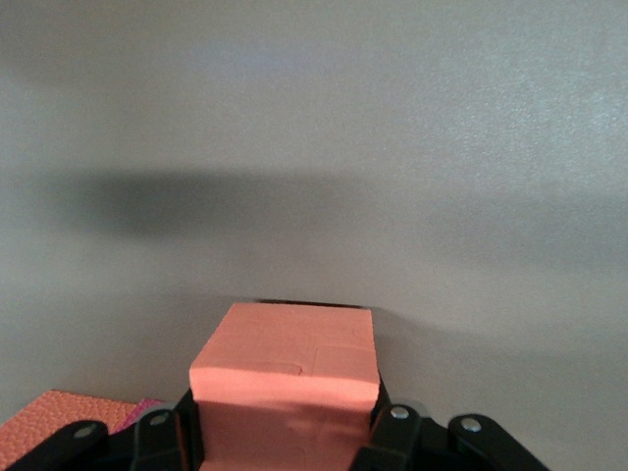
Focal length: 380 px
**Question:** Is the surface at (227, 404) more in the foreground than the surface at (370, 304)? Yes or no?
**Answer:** yes

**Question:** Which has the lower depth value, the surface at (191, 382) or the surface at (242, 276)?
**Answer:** surface at (191, 382)

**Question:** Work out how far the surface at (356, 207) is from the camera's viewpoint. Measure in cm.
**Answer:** 16.9

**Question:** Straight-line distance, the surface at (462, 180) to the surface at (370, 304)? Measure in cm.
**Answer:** 6.9

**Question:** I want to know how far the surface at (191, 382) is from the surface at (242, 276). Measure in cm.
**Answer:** 7.0

